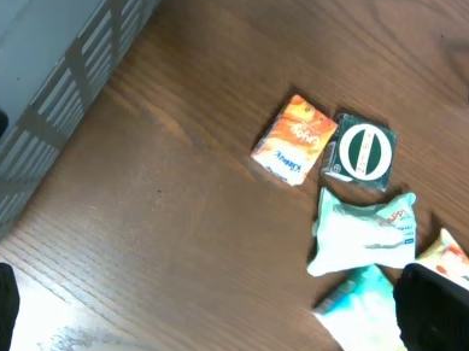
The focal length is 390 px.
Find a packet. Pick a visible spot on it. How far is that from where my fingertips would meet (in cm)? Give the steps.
Where the fingertips would meet: at (199, 287), depth: about 9.5 cm
Packet: at (364, 234), depth: about 36.6 cm
Forward = object depth - fingertip depth = 36.6 - 9.5 = 27.1 cm
Right of the fingertips: about 15.2 cm
Down from the fingertips: about 4.6 cm
Straight-line distance = sqrt(forward^2 + right^2 + down^2) = sqrt(27.1^2 + 15.2^2 + 4.6^2) = 31.4 cm
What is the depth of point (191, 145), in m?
0.384
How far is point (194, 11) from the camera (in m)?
0.402
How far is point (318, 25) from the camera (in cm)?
42.4
